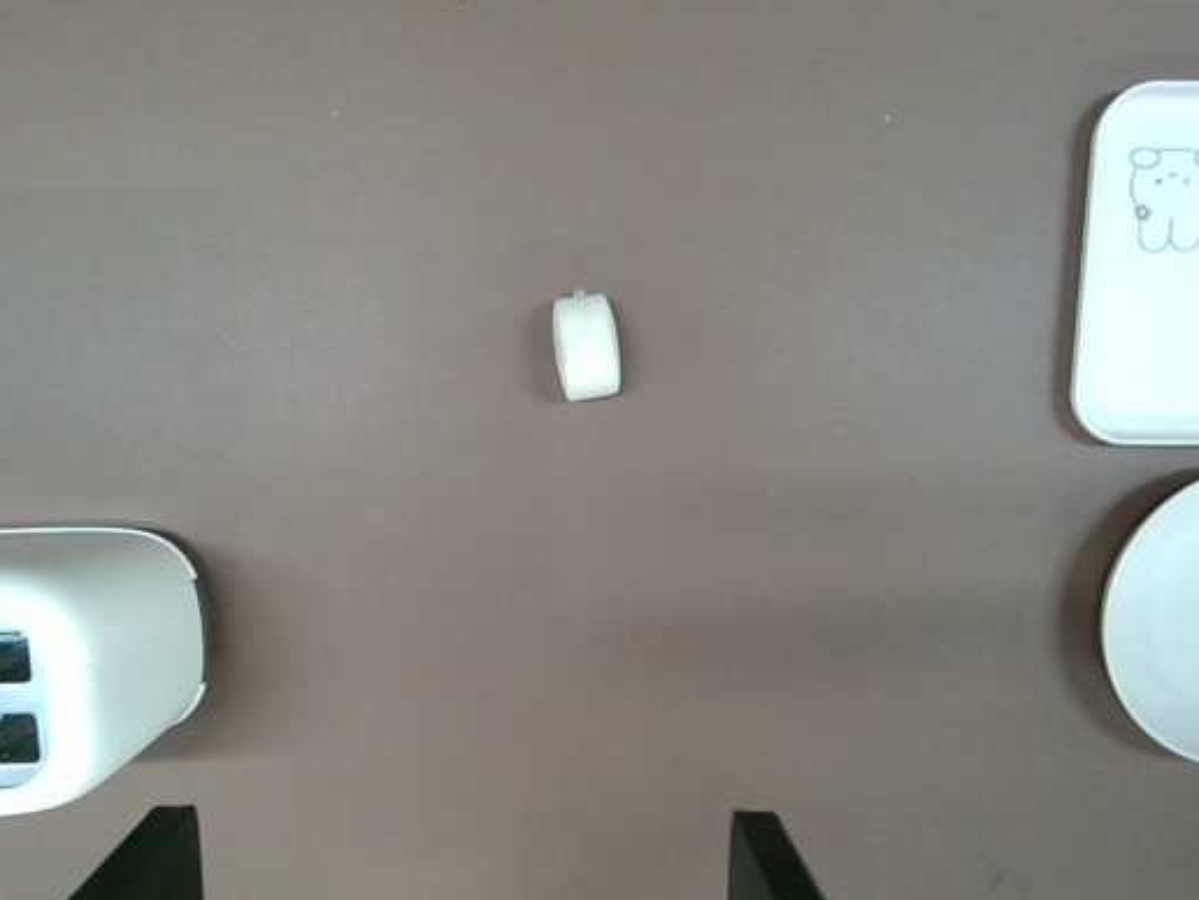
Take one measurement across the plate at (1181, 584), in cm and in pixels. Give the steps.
Actual size ~ 17.0 cm
Edge pixels: (1179, 494), (1179, 752)
Size in pixels = 752 - 494 = 258 px
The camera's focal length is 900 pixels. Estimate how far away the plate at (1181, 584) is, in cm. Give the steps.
Distance from the camera = focal length * actual size / size in pixels = 900 * 17.0 / 258 = 59.3 cm
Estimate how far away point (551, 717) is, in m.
0.606
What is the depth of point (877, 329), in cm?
57.5
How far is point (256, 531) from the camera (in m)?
0.593
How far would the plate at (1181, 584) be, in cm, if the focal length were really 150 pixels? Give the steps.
Distance from the camera = focal length * actual size / size in pixels = 150 * 17.0 / 258 = 9.9 cm
